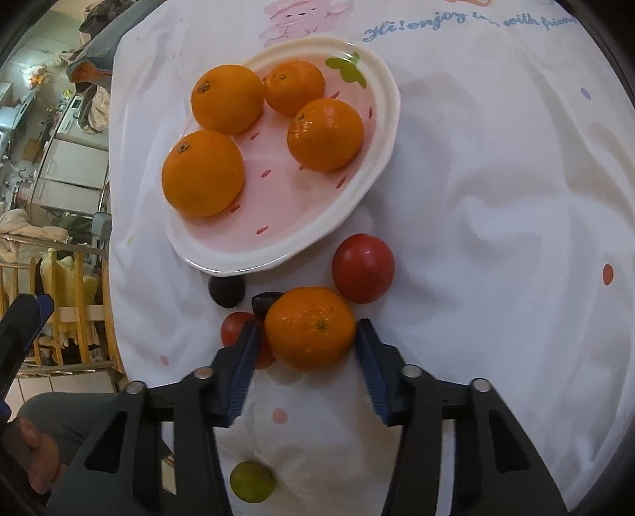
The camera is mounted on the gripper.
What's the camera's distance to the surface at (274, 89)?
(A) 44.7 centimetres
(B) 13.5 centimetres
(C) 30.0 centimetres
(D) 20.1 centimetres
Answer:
B
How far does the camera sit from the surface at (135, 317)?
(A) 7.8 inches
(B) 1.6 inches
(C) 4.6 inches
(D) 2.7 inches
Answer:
A
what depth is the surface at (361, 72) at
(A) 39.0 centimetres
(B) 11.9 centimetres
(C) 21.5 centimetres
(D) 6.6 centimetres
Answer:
B
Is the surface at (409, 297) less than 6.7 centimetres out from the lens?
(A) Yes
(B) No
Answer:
B
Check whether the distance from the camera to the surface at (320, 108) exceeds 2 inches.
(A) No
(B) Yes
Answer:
B
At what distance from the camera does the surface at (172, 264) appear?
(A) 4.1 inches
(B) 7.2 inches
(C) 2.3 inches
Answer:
B
